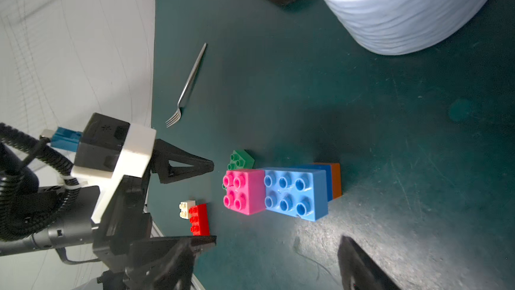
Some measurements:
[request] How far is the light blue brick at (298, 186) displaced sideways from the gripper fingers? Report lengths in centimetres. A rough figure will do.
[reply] 3 cm to the right
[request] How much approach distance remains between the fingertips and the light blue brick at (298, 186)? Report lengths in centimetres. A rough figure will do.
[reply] 5 cm
